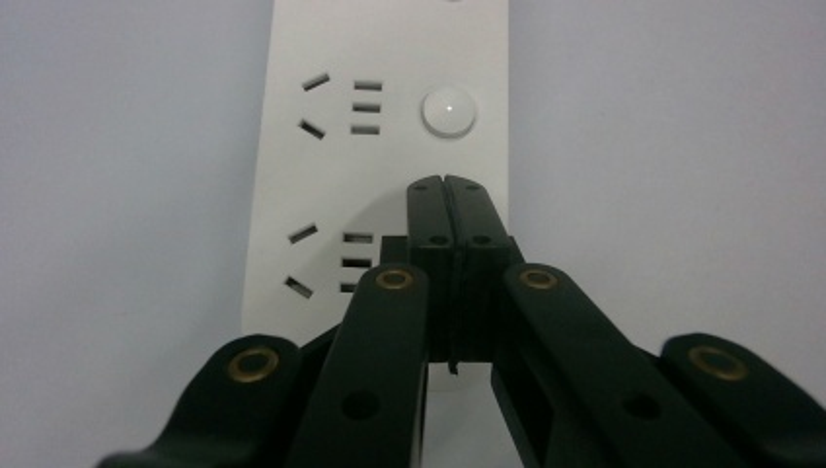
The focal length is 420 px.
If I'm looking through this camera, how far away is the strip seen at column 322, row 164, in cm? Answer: 11.7
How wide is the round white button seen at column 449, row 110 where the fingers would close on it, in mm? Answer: 15
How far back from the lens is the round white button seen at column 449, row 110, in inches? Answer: 4.7
